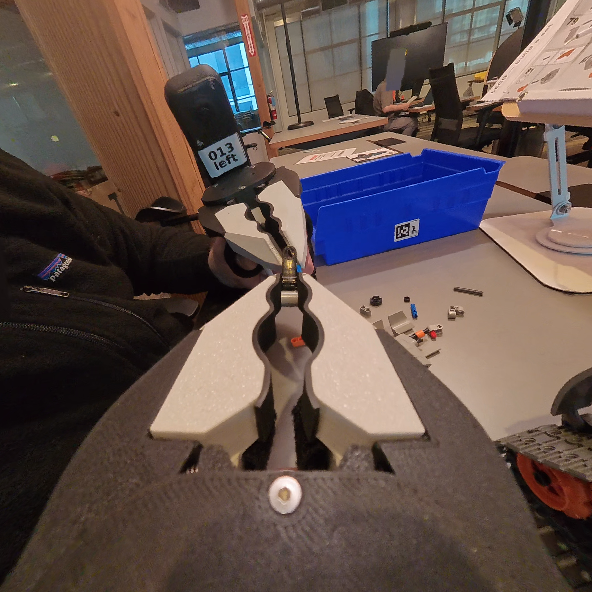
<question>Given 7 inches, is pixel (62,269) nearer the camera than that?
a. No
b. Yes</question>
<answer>a</answer>
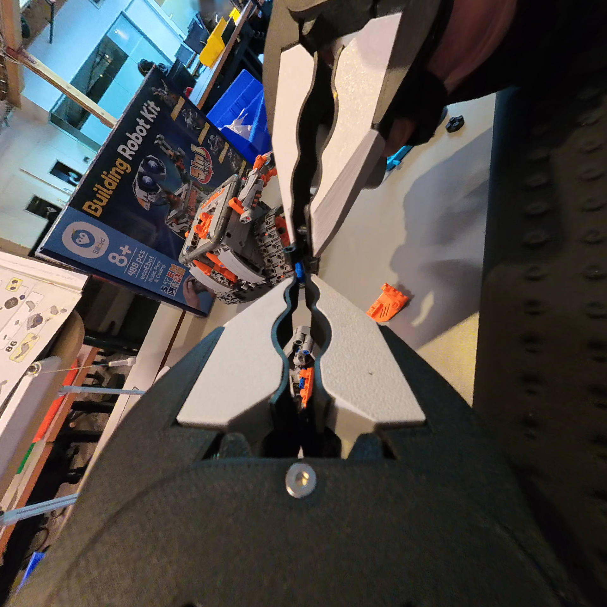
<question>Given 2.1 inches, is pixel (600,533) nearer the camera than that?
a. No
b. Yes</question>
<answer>a</answer>
